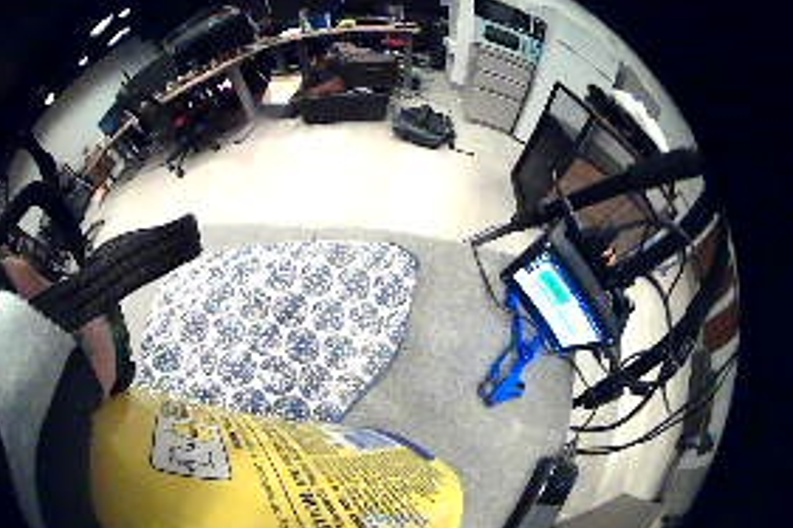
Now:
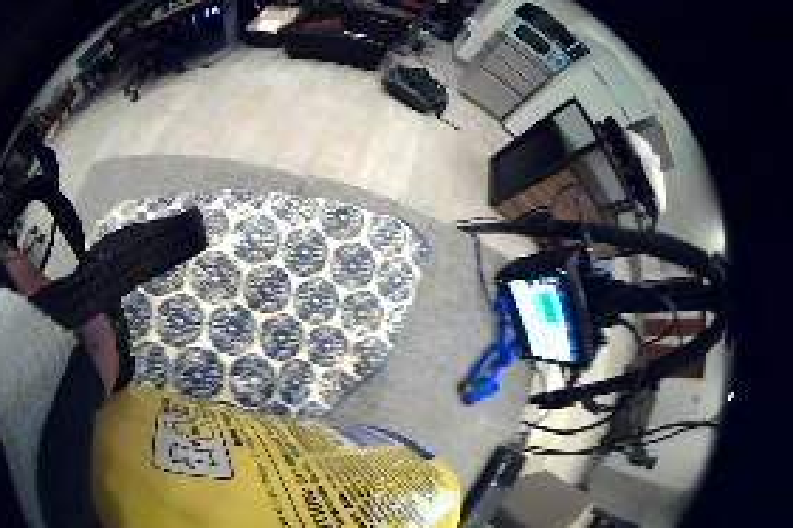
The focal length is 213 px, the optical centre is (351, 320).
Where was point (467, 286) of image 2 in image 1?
[470, 289]
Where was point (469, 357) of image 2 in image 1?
[485, 356]
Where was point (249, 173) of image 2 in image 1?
[276, 231]
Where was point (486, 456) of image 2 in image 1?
[526, 466]
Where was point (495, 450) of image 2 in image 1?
[538, 460]
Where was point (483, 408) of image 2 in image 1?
[511, 409]
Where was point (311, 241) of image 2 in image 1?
[319, 270]
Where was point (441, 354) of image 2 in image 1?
[452, 355]
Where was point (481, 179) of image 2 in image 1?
[507, 197]
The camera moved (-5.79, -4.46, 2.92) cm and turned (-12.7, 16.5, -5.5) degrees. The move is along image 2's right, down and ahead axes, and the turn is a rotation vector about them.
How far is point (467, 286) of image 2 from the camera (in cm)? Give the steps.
Match in image 1: (470, 289)
Lens distortion: too large to triangulate
Estimated depth ≈ 23.5 cm
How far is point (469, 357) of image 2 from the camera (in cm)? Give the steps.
Match in image 1: (485, 356)
Lens distortion: too large to triangulate
Estimated depth ≈ 23.5 cm
